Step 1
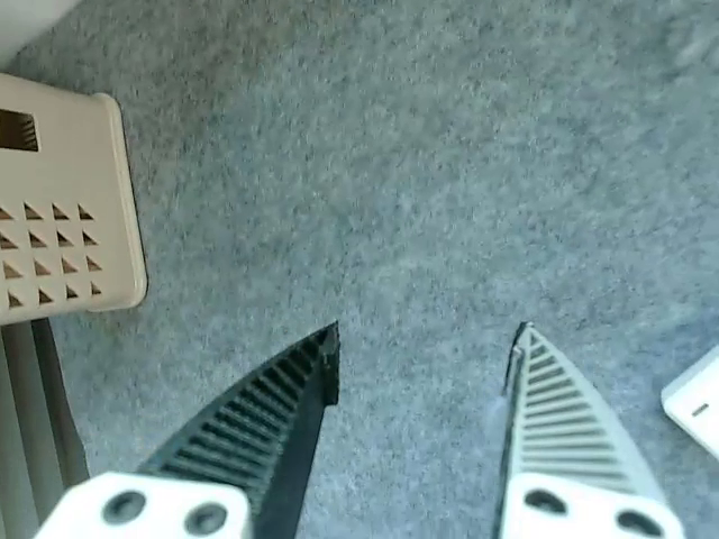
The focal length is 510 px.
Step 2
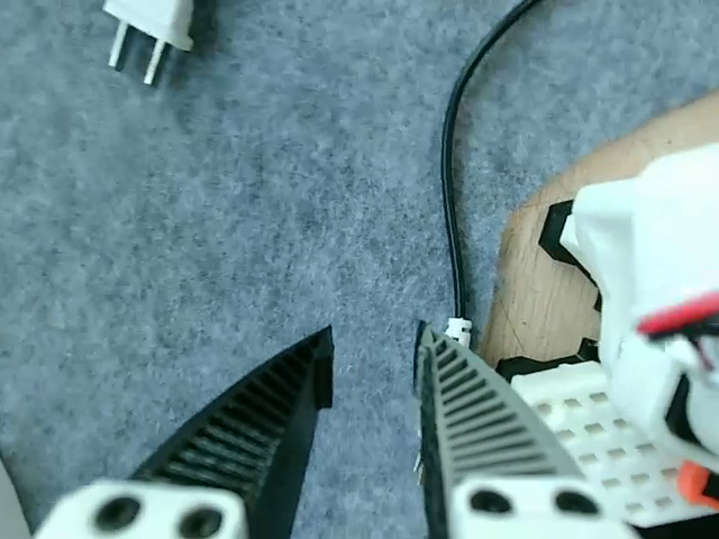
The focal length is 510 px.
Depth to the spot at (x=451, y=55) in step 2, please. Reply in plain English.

The spot at (x=451, y=55) in step 2 sits about 6.1 inches away.

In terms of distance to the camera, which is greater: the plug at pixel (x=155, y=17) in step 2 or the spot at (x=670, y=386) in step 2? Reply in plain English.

It's the plug at pixel (x=155, y=17) in step 2.

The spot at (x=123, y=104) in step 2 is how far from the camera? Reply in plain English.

It's about 6.4 inches away.

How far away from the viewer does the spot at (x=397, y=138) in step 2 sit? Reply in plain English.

That's 6.3 inches.

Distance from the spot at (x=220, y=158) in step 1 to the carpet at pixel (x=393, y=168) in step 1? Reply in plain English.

Roughly 4.4 inches.

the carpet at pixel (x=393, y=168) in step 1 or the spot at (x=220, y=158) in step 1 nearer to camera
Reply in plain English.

The carpet at pixel (x=393, y=168) in step 1, I think.

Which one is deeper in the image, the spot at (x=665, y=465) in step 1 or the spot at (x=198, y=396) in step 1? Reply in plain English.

It's the spot at (x=198, y=396) in step 1.

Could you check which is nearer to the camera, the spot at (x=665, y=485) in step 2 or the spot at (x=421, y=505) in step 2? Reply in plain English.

It's the spot at (x=665, y=485) in step 2.

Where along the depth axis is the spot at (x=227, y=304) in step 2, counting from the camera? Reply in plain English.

Close to 6.7 inches.

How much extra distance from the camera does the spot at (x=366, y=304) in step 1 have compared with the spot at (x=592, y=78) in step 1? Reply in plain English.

Approximately 2.2 inches.

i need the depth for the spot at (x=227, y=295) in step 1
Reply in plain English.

It's about 12.0 inches away.

